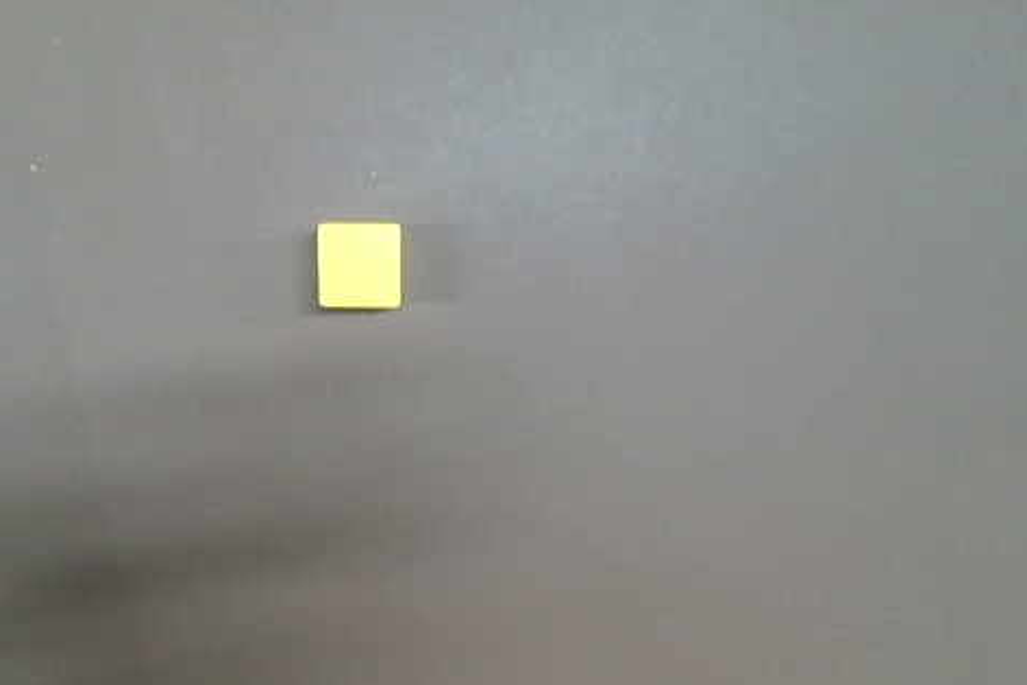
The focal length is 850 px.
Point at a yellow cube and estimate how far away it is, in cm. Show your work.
Location: (357, 251)
Edges: (359, 222), (359, 307)
Span in pixels = 307 - 222 = 85 px
Physical span ~ 5.2 cm
Depth = focal length * physical span / span in pixels = 850 * 5.2 / 85 = 52.0 cm
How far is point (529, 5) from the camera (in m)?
0.511
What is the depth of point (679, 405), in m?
0.576
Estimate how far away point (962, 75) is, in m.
0.521
